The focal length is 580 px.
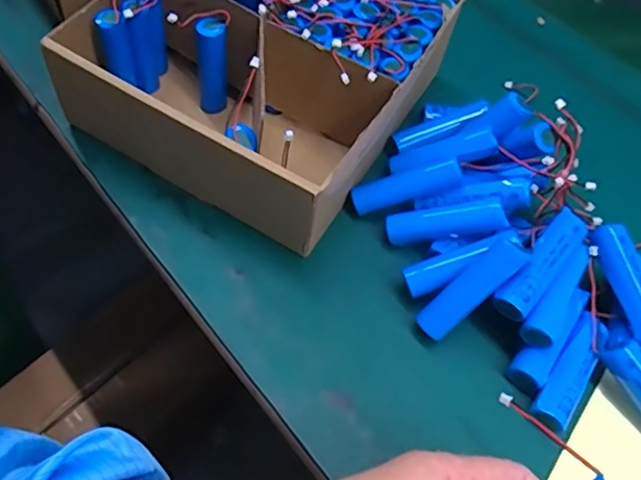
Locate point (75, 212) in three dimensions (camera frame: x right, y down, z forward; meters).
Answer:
(-0.528, -0.058, 1.212)

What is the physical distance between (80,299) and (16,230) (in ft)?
0.889

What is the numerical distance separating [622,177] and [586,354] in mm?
146

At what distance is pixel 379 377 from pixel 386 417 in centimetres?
2.1

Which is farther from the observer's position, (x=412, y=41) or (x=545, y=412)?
(x=412, y=41)

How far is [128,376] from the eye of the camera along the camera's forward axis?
878 millimetres

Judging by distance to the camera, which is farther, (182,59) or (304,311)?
(182,59)

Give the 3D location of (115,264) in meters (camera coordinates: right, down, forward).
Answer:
(-0.389, 0.047, 1.072)

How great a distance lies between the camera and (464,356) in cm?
33.6

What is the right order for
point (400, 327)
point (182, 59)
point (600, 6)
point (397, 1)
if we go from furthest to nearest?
point (600, 6) → point (182, 59) → point (397, 1) → point (400, 327)

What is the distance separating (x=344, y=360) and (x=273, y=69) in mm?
185

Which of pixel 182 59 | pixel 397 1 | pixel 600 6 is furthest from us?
pixel 600 6

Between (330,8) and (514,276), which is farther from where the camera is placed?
(330,8)

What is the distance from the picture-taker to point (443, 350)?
0.337 metres

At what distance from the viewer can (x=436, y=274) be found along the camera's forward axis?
0.332 m

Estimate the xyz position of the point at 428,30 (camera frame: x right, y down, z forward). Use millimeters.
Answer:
(68, -133, 376)

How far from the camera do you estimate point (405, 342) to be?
0.337 m

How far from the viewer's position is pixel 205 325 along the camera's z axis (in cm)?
33.2

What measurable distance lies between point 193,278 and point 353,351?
0.104m

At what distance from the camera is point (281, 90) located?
1.244 feet

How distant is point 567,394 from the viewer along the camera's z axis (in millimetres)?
314

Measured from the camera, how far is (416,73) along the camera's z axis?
368 mm

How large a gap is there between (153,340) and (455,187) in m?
0.673
